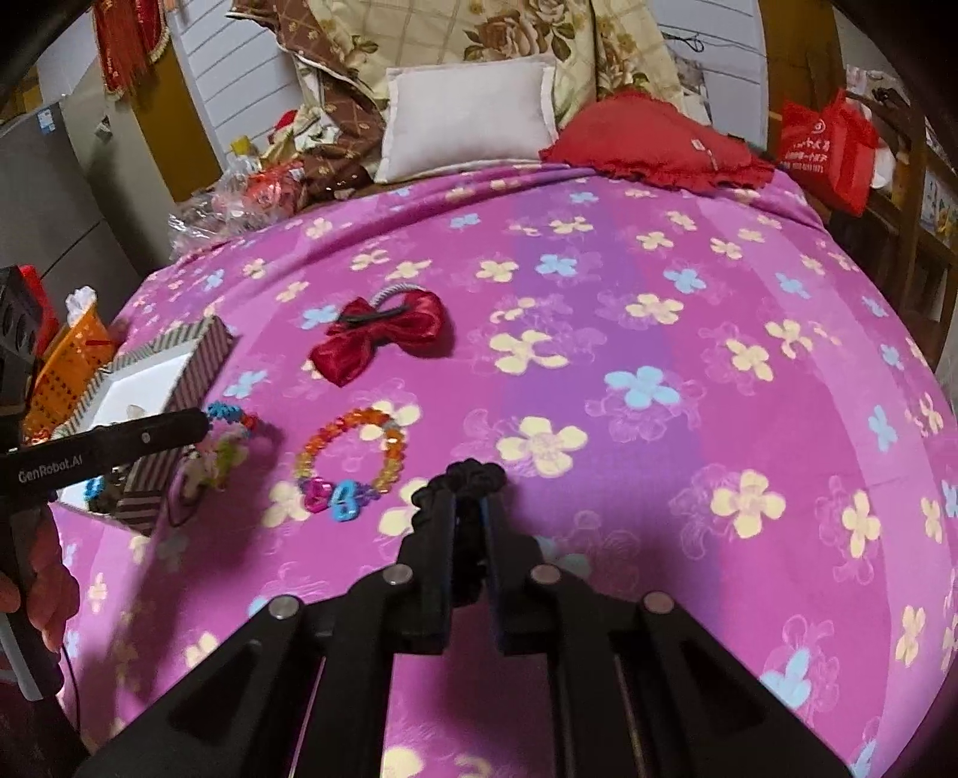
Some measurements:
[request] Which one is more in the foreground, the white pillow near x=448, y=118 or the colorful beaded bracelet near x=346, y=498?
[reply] The colorful beaded bracelet.
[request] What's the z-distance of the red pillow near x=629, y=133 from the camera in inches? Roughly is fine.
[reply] 16 inches.
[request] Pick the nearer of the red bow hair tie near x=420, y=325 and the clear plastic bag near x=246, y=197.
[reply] The red bow hair tie.
